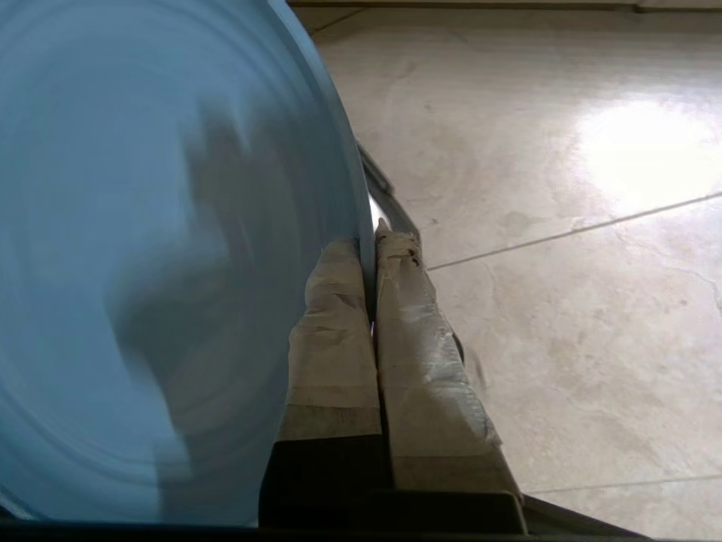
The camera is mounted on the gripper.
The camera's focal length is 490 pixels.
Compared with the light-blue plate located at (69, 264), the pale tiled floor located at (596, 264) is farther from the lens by 41.9cm.
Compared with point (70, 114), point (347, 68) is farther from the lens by 45.3cm.
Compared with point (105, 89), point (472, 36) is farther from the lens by 41.4cm.
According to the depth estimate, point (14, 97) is 15.5cm from the camera.
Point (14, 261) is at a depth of 17.1cm.
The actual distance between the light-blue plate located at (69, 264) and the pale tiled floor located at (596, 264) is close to 57.0cm.
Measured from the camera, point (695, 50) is 52.4cm away.
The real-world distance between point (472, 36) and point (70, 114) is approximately 51.8cm.
